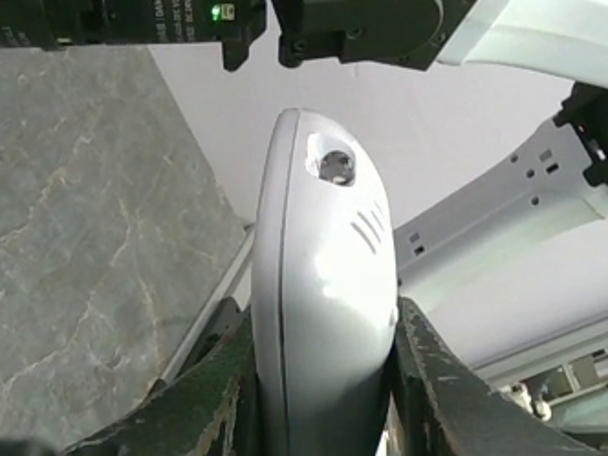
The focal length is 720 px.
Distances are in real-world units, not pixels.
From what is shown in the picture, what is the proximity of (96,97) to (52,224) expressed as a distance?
176 millimetres

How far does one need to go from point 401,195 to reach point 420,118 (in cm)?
9.4

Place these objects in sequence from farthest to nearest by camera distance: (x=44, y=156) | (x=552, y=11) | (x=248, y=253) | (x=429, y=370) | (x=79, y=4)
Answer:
(x=248, y=253) > (x=44, y=156) > (x=552, y=11) > (x=79, y=4) > (x=429, y=370)

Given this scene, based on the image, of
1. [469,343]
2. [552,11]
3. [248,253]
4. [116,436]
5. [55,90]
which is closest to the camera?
[116,436]

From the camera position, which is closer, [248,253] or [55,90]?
[55,90]

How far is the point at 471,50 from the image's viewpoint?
295 mm

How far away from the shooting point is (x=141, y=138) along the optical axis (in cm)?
66.1

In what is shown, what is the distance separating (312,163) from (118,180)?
50.5cm

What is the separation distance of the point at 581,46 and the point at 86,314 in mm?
331

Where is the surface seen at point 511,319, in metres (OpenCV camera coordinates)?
(0.256, 0.113, 0.873)

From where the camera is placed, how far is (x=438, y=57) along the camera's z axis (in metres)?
0.291

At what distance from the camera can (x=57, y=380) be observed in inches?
16.17

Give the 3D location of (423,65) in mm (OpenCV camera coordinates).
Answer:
(48, -66, 286)

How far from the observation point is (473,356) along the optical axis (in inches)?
35.17

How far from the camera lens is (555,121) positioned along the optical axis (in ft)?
1.460

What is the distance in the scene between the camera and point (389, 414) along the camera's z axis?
12.2cm

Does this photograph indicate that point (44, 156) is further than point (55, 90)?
No

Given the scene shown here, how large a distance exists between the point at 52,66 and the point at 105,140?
70 millimetres

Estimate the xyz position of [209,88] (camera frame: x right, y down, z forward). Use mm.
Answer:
(-106, -157, 814)

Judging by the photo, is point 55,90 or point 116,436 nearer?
point 116,436

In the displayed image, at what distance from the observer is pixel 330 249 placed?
0.311 feet

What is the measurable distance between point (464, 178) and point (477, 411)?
0.770m

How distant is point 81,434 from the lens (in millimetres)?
411
